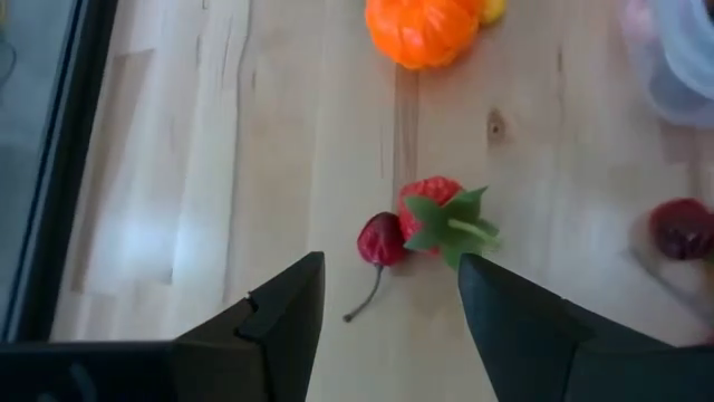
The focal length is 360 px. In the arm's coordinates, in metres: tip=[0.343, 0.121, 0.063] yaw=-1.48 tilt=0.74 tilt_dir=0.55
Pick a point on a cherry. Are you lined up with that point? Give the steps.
Cherry: pixel (378, 239)
Spot straight below the gripper: (431, 282)
Offset right in the image ≈ -0.017 m
Offset up in the image ≈ 0.018 m
Image right, in the arm's axes = (cos(yaw), sin(yaw)) = (cos(-1.48), sin(-1.48)) = (0.091, -0.996)
Image up, in the arm's axes = (-sin(yaw), cos(yaw)) = (0.996, 0.091)
Move = offset right × image right + offset up × image up = -0.017 × (0.091, -0.996) + 0.018 × (0.996, 0.091) = (0.016, 0.019) m
New position = tip + move = (0.343, 0.121) + (0.016, 0.019) = (0.359, 0.140) m
Length of the move = √(0.016² + 0.019²) = 0.025 m
Lined up (within 0.02 m)? 0.025 ≥ 0.02, so no
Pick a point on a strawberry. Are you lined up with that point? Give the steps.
Strawberry: pixel (437, 212)
Spot straight below the gripper: (431, 282)
Offset right in the image ≈ 0.011 m
Offset up in the image ≈ 0.023 m
Image right, in the arm's axes = (cos(yaw), sin(yaw)) = (cos(-1.48), sin(-1.48)) = (0.091, -0.996)
Image up, in the arm's axes = (-sin(yaw), cos(yaw)) = (0.996, 0.091)
Move = offset right × image right + offset up × image up = 0.011 × (0.091, -0.996) + 0.023 × (0.996, 0.091) = (0.024, -0.009) m
New position = tip + move = (0.343, 0.121) + (0.024, -0.009) = (0.367, 0.112) m
Length of the move = √(0.024² + (-0.009)²) = 0.026 m
Lined up (within 0.02 m)? 0.026 ≥ 0.02, so no
